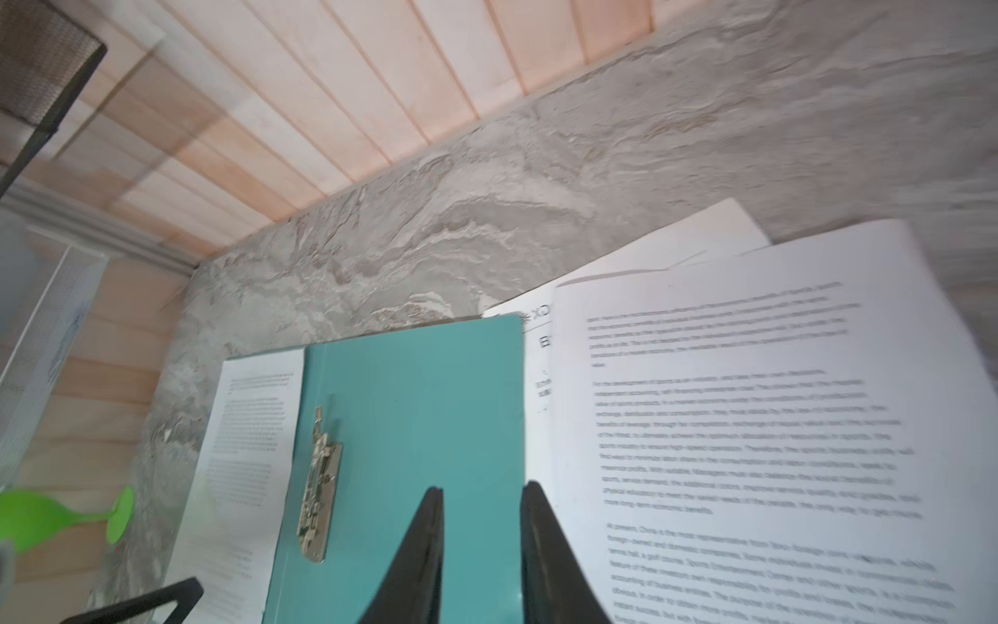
[request] From the camera's view, if a tape measure were pulled out from the gripper to reach the metal clip, which way would it extend, right or left?
[reply] Left
[request] Would a person facing the camera need to reach to their right to get the metal clip?
[reply] Yes
